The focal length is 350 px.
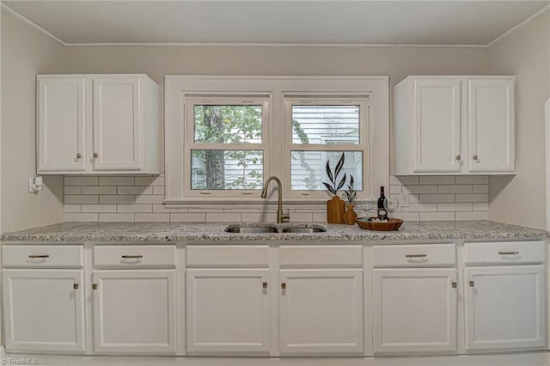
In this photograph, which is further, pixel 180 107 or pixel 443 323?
pixel 180 107

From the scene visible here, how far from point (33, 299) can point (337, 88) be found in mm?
2694

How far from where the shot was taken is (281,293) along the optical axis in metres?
2.26

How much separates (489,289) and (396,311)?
632mm

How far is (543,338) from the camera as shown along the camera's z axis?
2316 mm

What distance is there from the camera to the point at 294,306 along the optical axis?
2.26 metres

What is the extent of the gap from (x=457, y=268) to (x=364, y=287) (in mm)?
625

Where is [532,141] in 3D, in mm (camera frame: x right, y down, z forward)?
(1843, -298, 2494)

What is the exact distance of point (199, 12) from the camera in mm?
2383

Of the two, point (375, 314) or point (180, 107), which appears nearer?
point (375, 314)

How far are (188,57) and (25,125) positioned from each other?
4.33 ft

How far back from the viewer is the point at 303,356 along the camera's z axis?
229 cm

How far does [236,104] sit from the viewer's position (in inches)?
116

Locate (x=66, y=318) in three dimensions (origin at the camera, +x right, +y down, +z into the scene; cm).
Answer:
(-136, 89, 228)

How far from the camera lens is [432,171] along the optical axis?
8.64ft

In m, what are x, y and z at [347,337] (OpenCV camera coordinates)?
(0.47, 1.01, 2.27)

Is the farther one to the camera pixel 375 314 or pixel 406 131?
pixel 406 131

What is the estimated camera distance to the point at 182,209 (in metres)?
2.94

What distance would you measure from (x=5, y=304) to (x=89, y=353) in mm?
640

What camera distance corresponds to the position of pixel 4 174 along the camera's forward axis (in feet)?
7.69

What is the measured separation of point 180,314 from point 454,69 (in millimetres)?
2892
